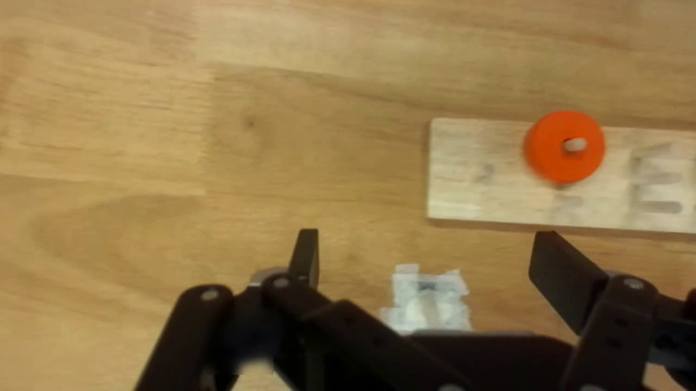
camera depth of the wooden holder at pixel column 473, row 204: 21 cm
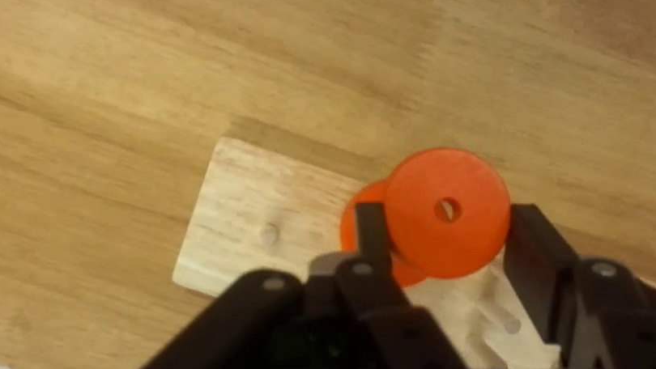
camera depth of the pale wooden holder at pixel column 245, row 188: 21 cm
